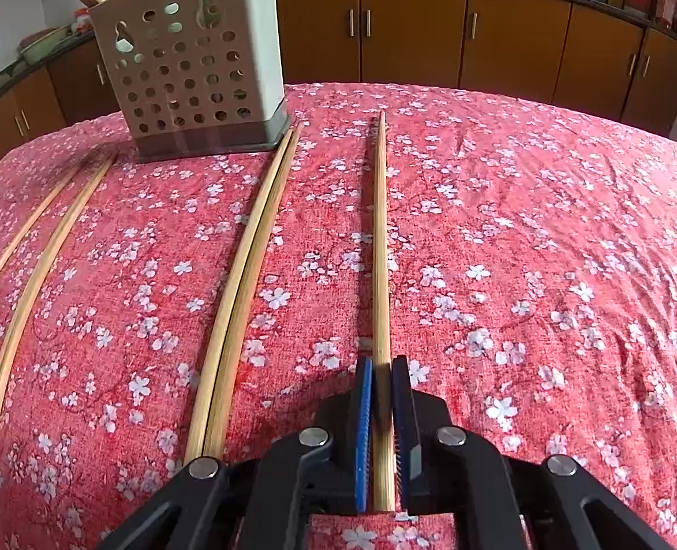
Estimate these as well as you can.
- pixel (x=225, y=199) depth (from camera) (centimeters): 21.2
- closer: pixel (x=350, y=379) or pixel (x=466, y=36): pixel (x=350, y=379)
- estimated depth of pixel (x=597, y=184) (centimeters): 20.8
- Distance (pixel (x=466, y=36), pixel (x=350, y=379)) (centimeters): 137.4
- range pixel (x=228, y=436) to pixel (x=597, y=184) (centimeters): 28.0
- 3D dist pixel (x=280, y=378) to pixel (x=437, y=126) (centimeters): 22.7
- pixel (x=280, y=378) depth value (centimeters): 13.3
